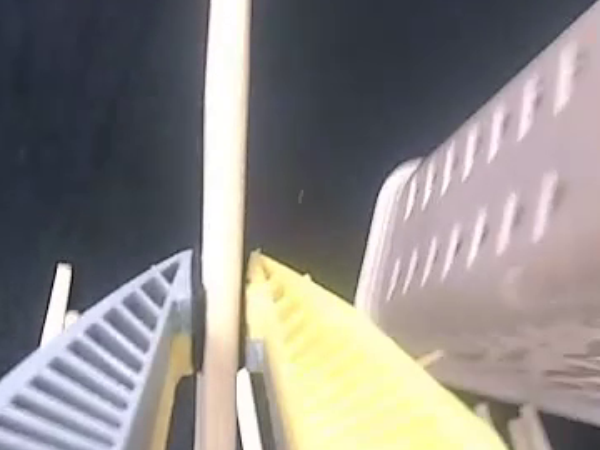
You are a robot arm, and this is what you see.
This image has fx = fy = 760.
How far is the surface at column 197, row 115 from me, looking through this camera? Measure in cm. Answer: 25.3
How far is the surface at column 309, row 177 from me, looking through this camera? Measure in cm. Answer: 25.5
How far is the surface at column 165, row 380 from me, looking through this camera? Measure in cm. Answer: 10.9
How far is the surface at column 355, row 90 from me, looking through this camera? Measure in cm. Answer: 26.3
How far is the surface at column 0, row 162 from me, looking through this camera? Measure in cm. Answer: 23.9
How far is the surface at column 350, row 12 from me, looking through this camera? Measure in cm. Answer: 26.9
